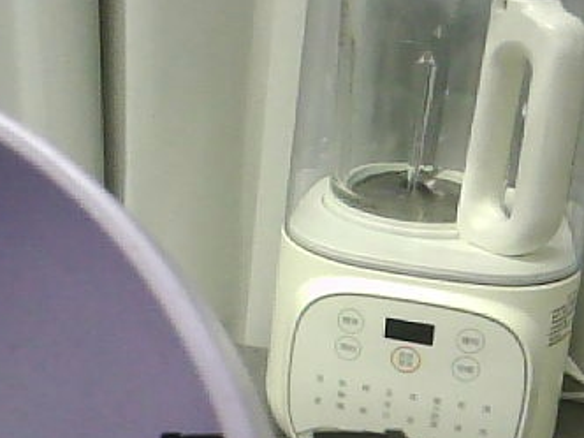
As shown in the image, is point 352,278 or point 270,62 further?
point 270,62

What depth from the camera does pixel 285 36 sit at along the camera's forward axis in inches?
27.22

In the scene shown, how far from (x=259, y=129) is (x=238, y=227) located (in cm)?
9.0

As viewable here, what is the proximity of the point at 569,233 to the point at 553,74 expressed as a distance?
0.107 m

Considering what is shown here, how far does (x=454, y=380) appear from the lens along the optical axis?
0.529 metres

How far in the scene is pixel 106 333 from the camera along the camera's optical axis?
13.8 cm

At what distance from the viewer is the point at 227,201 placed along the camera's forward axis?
759 mm

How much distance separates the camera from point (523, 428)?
1.751 ft

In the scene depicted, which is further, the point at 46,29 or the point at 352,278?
the point at 46,29

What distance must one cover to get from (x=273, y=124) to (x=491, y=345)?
28.4 centimetres

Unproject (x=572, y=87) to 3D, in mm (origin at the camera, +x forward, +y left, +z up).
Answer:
(501, -159, 74)

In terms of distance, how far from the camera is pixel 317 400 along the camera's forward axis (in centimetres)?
55.8

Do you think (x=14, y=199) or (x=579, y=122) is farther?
(x=579, y=122)

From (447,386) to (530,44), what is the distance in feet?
0.682

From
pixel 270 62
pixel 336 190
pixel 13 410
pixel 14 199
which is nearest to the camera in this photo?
pixel 14 199

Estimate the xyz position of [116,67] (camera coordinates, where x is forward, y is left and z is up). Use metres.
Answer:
(0.761, 0.151, 0.131)

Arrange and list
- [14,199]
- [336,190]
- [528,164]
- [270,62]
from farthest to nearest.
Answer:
1. [270,62]
2. [336,190]
3. [528,164]
4. [14,199]

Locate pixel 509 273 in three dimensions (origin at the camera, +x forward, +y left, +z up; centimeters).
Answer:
(52.4, -13.1, -3.3)

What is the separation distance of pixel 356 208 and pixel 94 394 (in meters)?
0.453

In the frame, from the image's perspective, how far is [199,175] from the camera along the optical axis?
0.751 m

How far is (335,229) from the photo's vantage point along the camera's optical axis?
0.564 m

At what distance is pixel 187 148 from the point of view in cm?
74.3

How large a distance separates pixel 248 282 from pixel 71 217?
0.647 m
